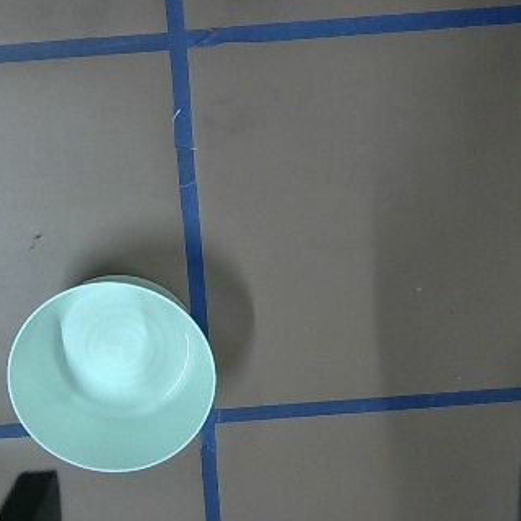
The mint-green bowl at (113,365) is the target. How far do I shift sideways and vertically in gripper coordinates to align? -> left: 0.087 m, down: 0.069 m
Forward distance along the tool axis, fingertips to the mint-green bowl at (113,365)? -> about 0.311 m
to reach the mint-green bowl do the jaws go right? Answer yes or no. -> no
